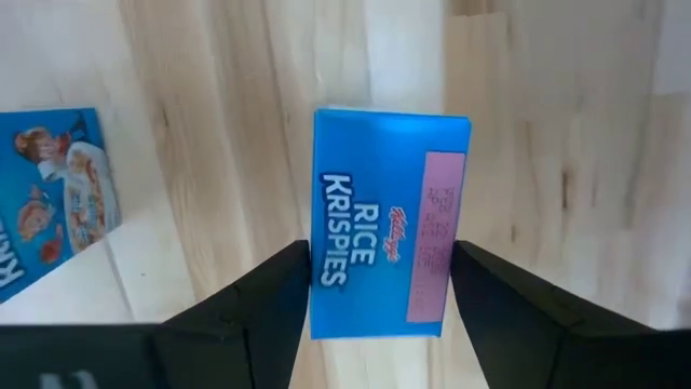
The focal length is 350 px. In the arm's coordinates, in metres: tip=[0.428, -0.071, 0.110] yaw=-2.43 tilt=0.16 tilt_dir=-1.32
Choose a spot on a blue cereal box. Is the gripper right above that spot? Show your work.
Blue cereal box: pixel (389, 222)
Going straight down, the gripper lands at: (383, 256)
Gap right in the image ≈ 0.000 m
Gap up in the image ≈ 0.013 m
Image right, in the arm's axes = (cos(yaw), sin(yaw)) = (cos(-2.43), sin(-2.43)) = (-0.757, -0.653)
Image up, in the arm's axes = (-sin(yaw), cos(yaw)) = (0.653, -0.757)
Move = gap right * image right + gap up * image up = 0.000 * (-0.757, -0.653) + 0.013 * (0.653, -0.757) = (0.008, -0.010) m
Target = tip + move = (0.428, -0.071) + (0.008, -0.010) = (0.436, -0.081) m
Length of the move = sqrt(0.008^2 + (-0.010)^2) = 0.013 m
Lined up (within 0.02 m)? 0.013 < 0.02, so yes
